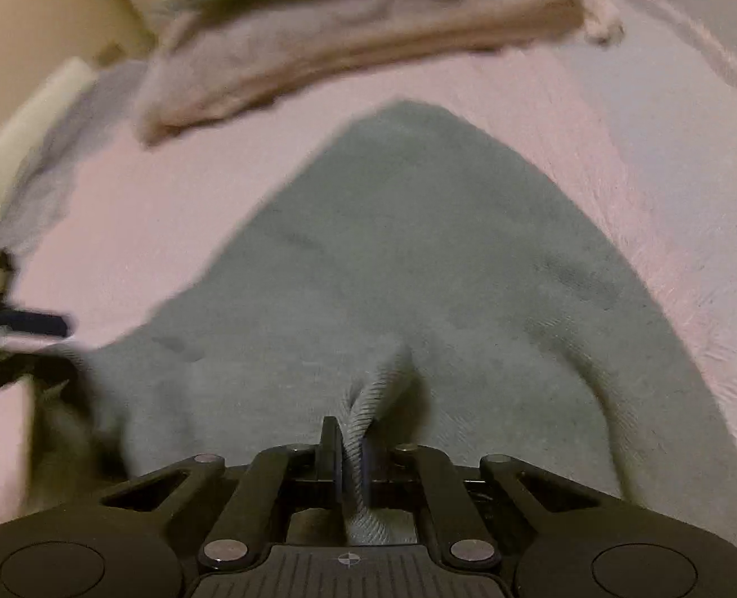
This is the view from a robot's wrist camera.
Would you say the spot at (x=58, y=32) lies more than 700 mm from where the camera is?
yes
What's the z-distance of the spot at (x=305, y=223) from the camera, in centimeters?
23.5
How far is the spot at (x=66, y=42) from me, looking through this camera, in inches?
40.7
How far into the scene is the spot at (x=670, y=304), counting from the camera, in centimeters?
16.2
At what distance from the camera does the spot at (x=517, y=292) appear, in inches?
7.1
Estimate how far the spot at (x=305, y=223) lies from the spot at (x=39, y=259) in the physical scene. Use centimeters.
46.0
